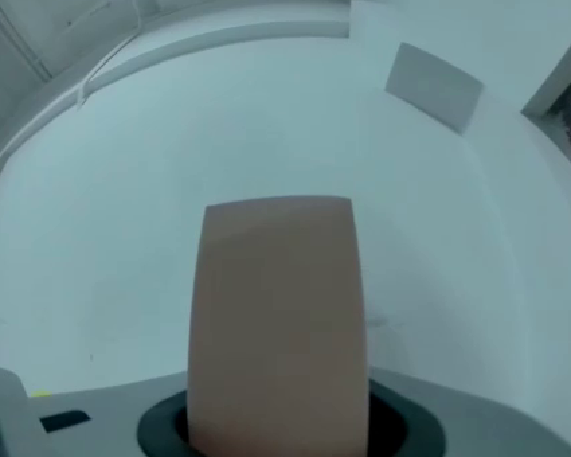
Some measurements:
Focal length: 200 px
Depth of point column 143, row 266 from the viewer in m? Round it. Tell me briefly.
Depth: 0.31 m.
Does the camera see point column 444, row 246 from a shorter distance than point column 406, row 90?
yes
What's the distance from my viewpoint to point column 417, row 225 in m? Round it. Tell me briefly.
Depth: 0.32 m.
Point column 415, row 90 and point column 129, row 247: which of them is farther from the lens? Tell me briefly.
Looks like point column 415, row 90.
